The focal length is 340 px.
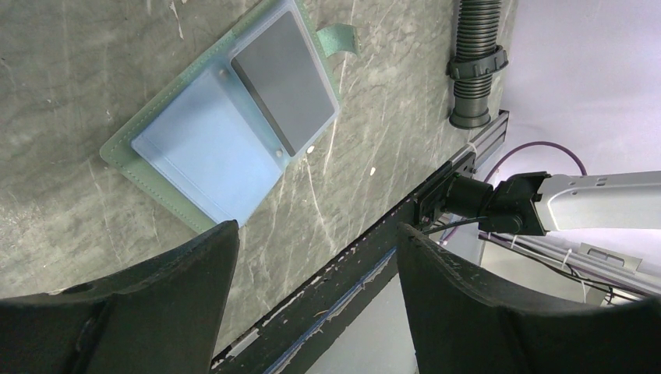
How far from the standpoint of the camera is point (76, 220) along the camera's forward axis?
17.1cm

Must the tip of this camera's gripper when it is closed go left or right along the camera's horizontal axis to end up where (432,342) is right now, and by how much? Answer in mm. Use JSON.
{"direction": "right", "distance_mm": 36}

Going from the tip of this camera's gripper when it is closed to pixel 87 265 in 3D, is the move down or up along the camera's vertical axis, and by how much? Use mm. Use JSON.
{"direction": "down", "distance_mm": 24}

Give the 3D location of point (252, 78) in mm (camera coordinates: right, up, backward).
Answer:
(-48, 69, -208)

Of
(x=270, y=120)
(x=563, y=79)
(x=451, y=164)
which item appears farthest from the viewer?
(x=563, y=79)

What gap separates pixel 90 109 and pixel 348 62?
197 millimetres

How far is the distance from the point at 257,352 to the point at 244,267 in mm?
102

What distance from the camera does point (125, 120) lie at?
174 mm

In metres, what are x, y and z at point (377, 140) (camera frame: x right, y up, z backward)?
(0.052, 0.052, -0.362)

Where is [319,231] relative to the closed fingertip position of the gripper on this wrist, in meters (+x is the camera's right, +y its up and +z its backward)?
(-0.003, -0.024, -0.182)

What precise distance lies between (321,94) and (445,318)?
0.666ft

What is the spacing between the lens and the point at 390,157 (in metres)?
0.394

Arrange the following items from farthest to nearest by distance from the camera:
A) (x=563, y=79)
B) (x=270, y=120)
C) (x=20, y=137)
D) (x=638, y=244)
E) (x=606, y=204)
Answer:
(x=638, y=244) > (x=563, y=79) > (x=606, y=204) > (x=270, y=120) > (x=20, y=137)

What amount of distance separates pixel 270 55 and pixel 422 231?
36.9 cm

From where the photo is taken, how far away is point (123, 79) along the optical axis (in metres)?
0.168

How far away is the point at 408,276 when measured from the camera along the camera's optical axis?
125mm

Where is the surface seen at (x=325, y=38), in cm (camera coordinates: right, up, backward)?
(-0.3, 11.5, -25.6)

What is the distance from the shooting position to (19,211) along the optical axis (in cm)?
15.3

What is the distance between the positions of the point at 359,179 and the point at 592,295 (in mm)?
770

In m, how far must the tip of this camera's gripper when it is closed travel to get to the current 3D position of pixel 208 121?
0.099

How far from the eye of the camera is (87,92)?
0.159m

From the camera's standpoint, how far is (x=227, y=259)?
0.134m

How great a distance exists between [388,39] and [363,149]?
109mm

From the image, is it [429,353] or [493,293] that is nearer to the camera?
[493,293]

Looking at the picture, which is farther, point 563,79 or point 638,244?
point 638,244

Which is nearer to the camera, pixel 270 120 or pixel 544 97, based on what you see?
pixel 270 120

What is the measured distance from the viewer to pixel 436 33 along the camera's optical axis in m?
0.386
